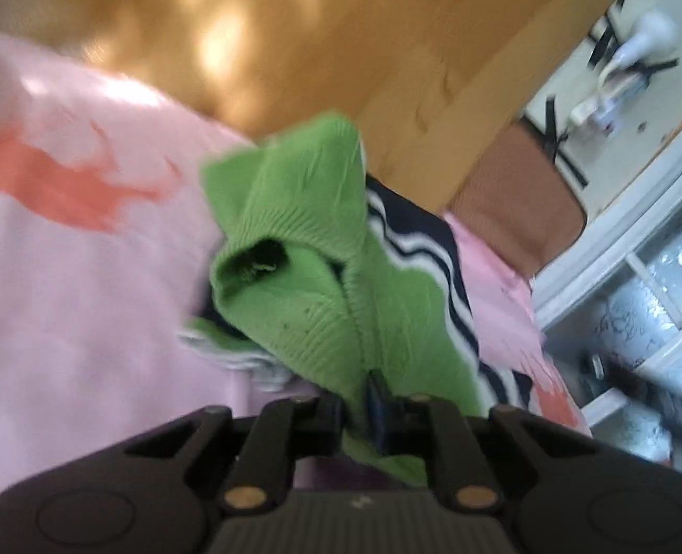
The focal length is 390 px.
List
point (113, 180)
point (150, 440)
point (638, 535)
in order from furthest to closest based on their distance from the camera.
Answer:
point (113, 180) > point (150, 440) > point (638, 535)

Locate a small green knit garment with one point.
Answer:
[310, 254]

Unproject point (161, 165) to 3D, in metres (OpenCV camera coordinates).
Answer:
(-0.134, -0.084, 0.263)

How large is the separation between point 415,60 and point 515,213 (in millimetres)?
316

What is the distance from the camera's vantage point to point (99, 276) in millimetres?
166

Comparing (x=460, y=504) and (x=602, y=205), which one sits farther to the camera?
(x=602, y=205)

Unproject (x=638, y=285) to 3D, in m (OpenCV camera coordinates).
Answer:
(0.575, 0.011, 0.606)

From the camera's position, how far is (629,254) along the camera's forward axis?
63.2 centimetres

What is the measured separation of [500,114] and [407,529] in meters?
0.544

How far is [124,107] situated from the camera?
0.288 meters

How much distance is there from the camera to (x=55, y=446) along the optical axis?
0.338ft

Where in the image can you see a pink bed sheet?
(63, 270)

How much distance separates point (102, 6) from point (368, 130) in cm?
36.4

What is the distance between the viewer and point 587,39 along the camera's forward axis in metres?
0.410

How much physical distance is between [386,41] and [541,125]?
27.9 centimetres

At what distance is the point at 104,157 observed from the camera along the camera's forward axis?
0.225m

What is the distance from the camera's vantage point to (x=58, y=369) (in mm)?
123

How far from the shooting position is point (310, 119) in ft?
1.483

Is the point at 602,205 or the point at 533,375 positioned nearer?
the point at 533,375
